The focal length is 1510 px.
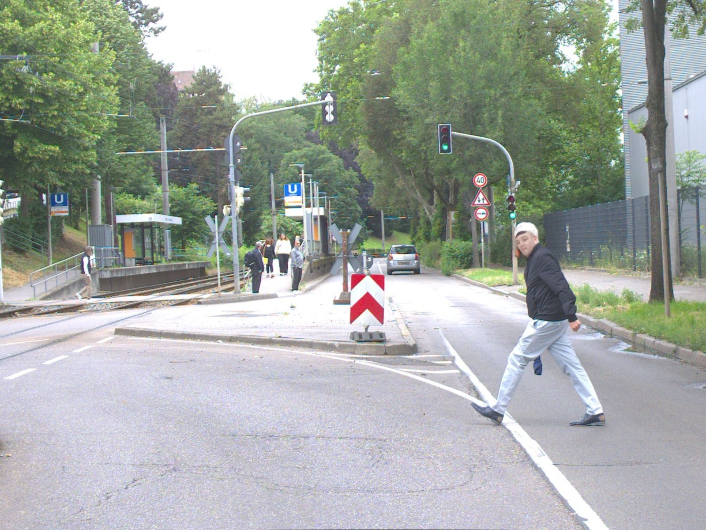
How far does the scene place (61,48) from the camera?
57789 mm

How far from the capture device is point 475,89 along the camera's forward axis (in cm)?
6572

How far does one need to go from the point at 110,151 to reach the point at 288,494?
6123cm

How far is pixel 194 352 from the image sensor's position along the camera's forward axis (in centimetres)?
2150

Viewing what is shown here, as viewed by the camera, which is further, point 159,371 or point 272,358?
point 272,358

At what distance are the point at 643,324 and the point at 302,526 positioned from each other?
17737 mm

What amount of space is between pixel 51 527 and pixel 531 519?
267 centimetres

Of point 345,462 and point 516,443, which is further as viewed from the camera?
point 516,443

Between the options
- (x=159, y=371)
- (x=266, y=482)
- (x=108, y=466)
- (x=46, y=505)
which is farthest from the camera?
(x=159, y=371)

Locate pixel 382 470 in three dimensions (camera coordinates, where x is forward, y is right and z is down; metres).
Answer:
(10.31, 0.20, 1.39)

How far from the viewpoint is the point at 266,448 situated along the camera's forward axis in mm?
11297

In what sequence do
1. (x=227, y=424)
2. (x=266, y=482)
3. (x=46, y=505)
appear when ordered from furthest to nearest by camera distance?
(x=227, y=424)
(x=266, y=482)
(x=46, y=505)

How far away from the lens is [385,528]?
8.19m

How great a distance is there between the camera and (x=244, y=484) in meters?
9.60

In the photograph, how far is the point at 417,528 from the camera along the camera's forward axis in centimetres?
822

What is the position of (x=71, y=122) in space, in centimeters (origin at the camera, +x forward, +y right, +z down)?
(5827, -1082, -546)

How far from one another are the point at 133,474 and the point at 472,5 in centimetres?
5932

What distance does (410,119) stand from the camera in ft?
248

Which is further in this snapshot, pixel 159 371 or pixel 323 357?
pixel 323 357

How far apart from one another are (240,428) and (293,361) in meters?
7.24

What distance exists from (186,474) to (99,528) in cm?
205

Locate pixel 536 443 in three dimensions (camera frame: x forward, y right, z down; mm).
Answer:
(11911, 1446, 1400)

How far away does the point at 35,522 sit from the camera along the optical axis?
8.35 metres
